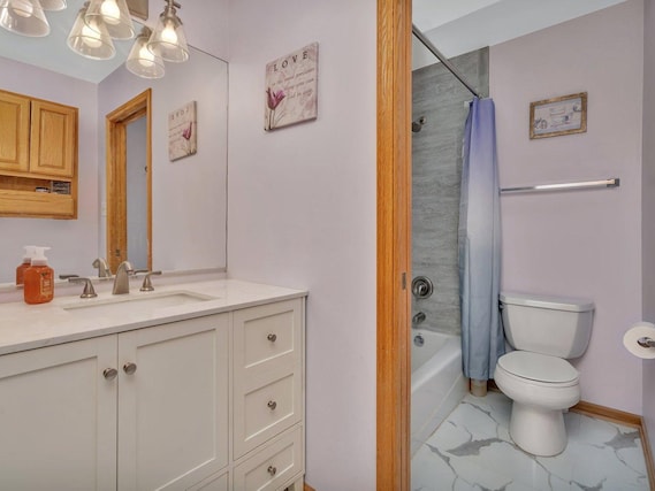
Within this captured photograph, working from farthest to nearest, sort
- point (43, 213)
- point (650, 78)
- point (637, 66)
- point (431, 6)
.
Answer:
point (431, 6), point (637, 66), point (650, 78), point (43, 213)

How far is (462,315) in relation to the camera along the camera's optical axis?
2247 millimetres

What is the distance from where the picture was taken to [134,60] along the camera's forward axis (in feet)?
4.54

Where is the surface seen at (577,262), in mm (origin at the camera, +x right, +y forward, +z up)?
(1446, 2089, -100)

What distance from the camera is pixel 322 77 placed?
4.37 ft

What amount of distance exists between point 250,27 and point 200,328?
141 cm

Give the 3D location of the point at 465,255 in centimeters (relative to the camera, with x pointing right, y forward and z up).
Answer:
(86, 223, -7)

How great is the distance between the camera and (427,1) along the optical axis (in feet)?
7.28

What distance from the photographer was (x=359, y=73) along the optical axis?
1.23m

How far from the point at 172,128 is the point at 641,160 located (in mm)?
2388

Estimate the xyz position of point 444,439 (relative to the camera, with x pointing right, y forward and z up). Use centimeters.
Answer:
(60, 182, -100)

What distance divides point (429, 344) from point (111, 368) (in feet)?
6.60

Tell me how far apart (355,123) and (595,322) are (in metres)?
1.85

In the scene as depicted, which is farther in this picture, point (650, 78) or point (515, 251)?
point (515, 251)

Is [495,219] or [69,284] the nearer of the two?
[69,284]

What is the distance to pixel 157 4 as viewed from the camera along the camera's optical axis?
57.5 inches

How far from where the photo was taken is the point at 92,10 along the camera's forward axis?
1164 mm

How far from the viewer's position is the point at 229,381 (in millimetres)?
1134

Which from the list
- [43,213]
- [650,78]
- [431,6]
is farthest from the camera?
[431,6]

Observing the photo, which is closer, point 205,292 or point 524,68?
point 205,292

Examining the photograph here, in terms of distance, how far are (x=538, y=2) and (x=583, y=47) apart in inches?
15.2

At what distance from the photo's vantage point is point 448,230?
2.39 m

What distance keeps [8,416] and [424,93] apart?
2.59 meters
